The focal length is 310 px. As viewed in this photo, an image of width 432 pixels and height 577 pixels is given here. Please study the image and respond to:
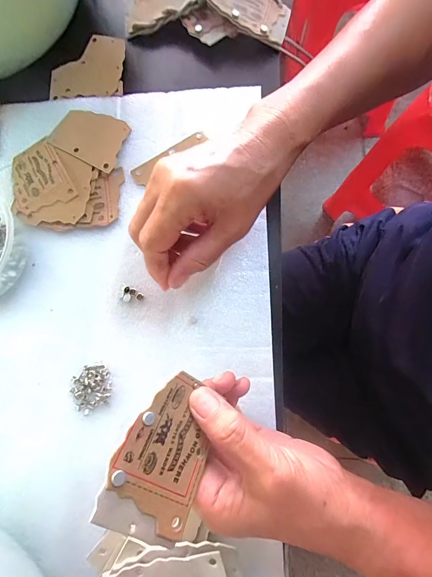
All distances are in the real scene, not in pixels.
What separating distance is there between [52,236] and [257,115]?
0.207 m

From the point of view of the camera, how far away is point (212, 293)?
0.264m

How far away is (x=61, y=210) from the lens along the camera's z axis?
286 millimetres

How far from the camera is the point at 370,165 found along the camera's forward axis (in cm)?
76.0

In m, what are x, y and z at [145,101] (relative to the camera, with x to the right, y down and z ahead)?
(-0.071, -0.187, 0.308)

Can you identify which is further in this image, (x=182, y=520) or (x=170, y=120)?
(x=170, y=120)

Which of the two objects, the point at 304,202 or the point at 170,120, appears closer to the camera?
the point at 170,120

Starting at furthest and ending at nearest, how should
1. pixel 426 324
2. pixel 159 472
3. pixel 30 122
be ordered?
1. pixel 30 122
2. pixel 426 324
3. pixel 159 472

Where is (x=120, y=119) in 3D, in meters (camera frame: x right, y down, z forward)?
(-0.095, -0.168, 0.306)

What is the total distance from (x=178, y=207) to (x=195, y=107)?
0.553 feet

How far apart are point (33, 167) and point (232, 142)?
214 millimetres

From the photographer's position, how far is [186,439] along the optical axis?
18.4cm

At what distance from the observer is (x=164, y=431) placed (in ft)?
0.581

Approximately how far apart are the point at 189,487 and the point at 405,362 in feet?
0.765

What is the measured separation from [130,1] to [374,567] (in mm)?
536

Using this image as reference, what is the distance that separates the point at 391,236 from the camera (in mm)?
359

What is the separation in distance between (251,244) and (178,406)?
14.8cm

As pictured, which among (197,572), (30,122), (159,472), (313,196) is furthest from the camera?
(313,196)

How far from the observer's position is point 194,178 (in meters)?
0.185

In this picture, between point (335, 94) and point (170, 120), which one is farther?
point (170, 120)

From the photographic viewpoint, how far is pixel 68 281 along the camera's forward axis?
0.924 ft

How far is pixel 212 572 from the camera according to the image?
20.6 centimetres

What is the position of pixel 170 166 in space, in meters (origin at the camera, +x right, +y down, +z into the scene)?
(-0.029, -0.079, 0.200)
